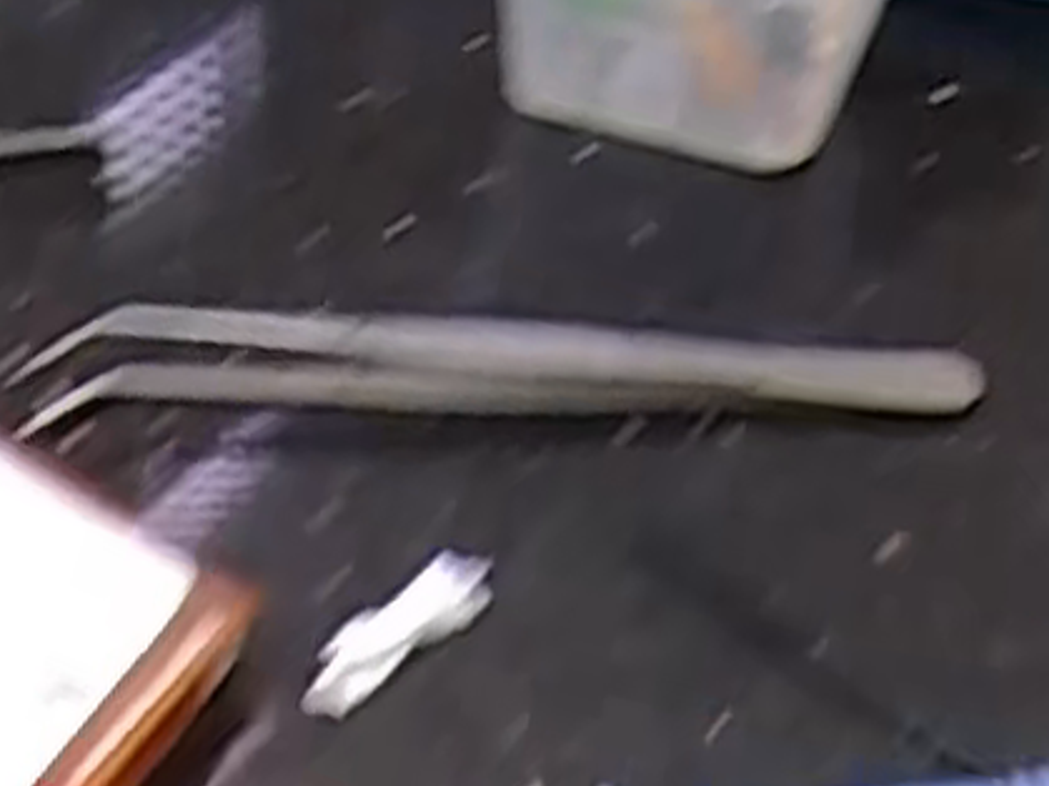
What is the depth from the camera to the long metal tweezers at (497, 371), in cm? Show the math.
Edge pixels: (8, 377), (974, 359)
Actual size across the line of sight ≈ 15.0 cm
Size in pixels = √((974 - 8)² + (377 - 359)²) = 966 px
Focal length ≈ 1770 px
Distance = focal length × actual size / size in pixels = 1770 × 15.0 / 966 = 27.5 cm
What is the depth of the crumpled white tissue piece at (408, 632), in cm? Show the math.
Edge pixels: (301, 704), (491, 563)
Actual size across the line of sight ≈ 3.3 cm
Size in pixels = √((491 - 301)² + (704 - 563)²) = 237 px
Distance = focal length × actual size / size in pixels = 1770 × 3.3 / 237 = 24.6 cm
